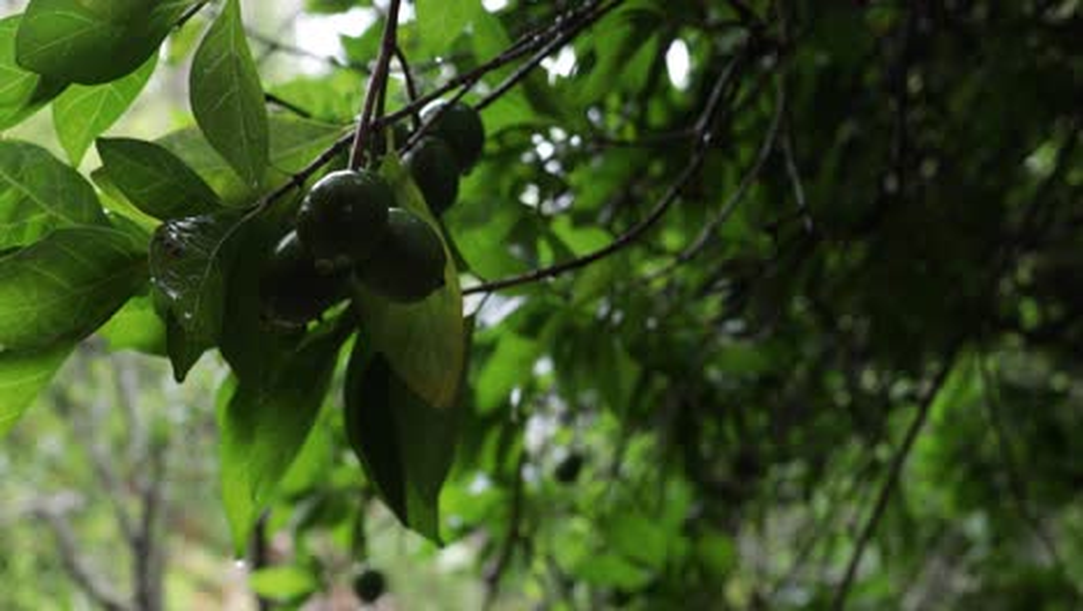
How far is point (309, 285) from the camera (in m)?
0.551
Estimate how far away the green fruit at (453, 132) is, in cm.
71.0
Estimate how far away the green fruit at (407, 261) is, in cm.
52.7
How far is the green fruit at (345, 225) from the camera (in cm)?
50.6
